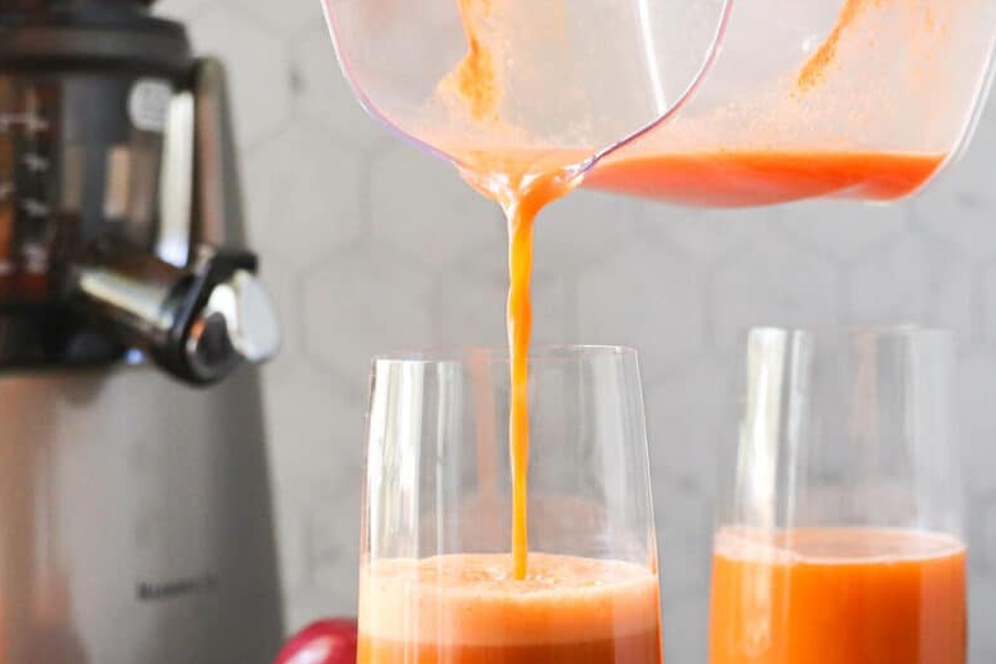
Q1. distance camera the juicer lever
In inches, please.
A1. 34.2 inches

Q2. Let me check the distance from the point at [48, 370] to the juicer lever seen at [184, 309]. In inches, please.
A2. 1.9 inches

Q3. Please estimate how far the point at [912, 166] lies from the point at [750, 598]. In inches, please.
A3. 5.6 inches

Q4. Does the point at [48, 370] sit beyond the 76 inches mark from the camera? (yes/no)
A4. no

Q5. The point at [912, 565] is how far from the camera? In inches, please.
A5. 33.3 inches

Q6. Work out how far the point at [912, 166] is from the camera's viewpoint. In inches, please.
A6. 31.5 inches

